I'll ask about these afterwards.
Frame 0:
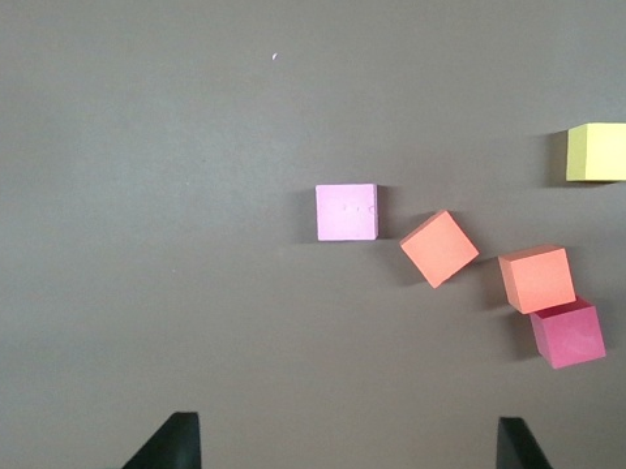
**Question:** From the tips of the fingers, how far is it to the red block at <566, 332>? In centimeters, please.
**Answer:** 44.4

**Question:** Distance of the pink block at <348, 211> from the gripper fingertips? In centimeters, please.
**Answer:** 39.6

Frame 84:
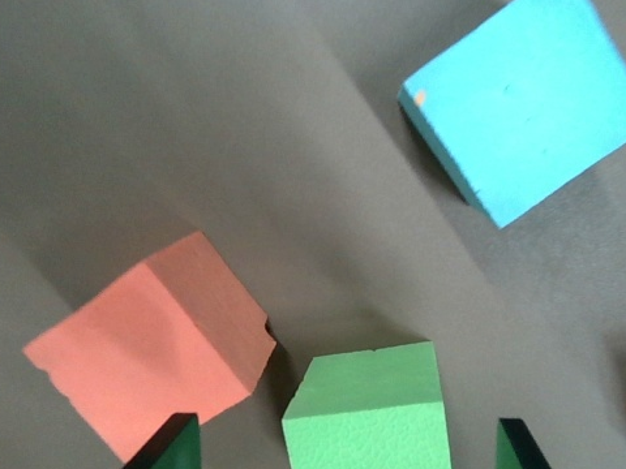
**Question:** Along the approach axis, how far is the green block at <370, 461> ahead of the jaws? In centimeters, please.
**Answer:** 1.4

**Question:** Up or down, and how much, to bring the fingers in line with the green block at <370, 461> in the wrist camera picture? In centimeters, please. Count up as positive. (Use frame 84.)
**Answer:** -1.3

